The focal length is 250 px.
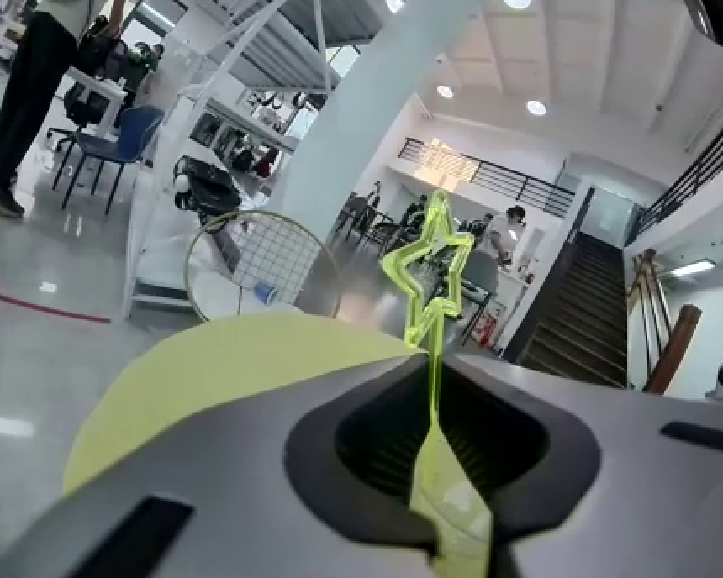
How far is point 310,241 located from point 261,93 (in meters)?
1.819

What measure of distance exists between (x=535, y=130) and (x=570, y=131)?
3.167ft

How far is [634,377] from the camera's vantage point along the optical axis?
5.434 ft

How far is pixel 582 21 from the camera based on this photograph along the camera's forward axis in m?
1.861

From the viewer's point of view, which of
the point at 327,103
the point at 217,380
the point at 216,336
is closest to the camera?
the point at 217,380

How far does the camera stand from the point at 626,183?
3643 mm

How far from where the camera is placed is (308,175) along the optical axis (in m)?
1.010

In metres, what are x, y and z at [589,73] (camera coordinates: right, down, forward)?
(4.844, -4.698, 2.826)

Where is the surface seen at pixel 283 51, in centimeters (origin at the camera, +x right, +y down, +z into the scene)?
(-49.1, -117.9, 99.1)

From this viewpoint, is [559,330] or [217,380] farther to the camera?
[559,330]

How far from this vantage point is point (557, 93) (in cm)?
400.8

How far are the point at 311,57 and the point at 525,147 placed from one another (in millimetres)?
6606

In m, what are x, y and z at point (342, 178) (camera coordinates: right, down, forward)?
(-0.099, -0.473, 1.060)

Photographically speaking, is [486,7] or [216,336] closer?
[216,336]

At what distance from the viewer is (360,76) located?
2.886 ft

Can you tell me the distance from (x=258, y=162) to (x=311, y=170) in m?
5.115

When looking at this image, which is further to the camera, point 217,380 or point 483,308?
point 483,308

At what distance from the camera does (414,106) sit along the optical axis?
625.8cm

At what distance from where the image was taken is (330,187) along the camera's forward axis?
1.059m

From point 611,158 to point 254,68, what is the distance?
7.224m

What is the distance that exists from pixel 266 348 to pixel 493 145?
291.23 inches

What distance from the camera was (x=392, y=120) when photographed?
98.8 centimetres

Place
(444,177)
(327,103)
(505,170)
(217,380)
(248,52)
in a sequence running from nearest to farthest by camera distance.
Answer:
(217,380) → (327,103) → (248,52) → (505,170) → (444,177)
